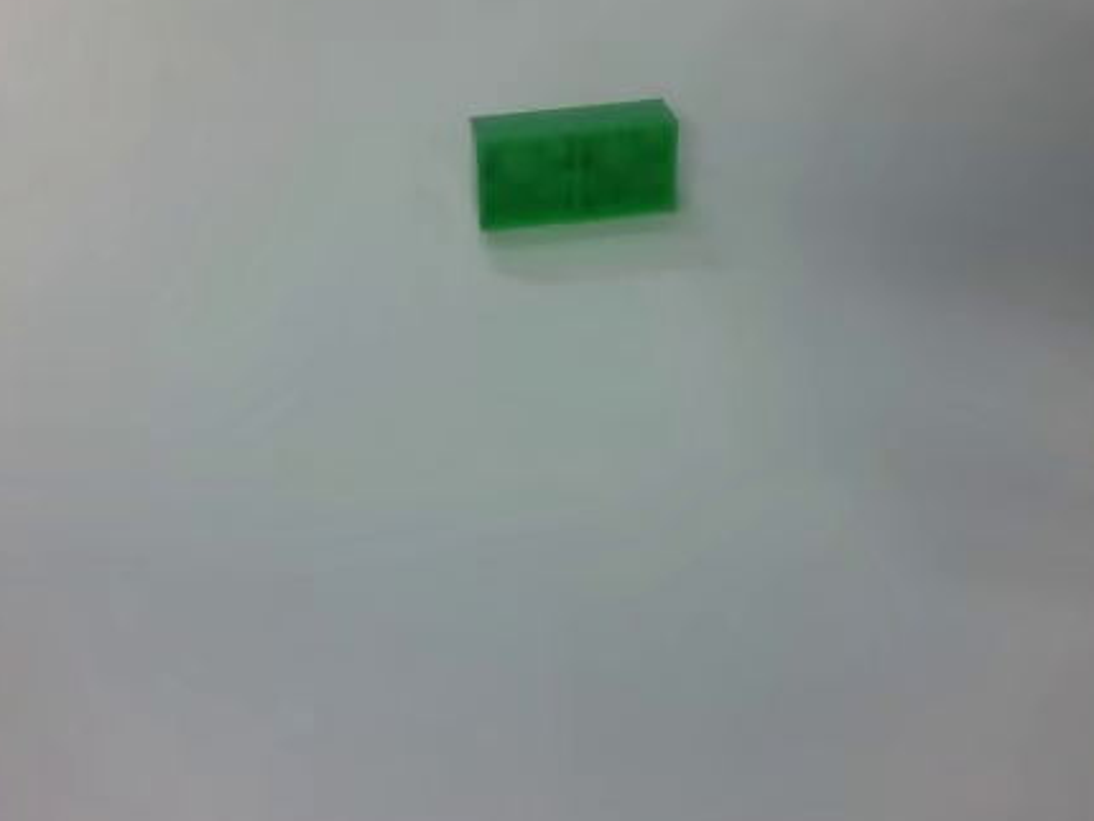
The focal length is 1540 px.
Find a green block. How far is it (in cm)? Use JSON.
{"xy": [587, 164], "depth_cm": 23.9}
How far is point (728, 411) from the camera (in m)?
0.23
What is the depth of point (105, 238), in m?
0.24
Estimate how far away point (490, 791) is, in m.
0.21
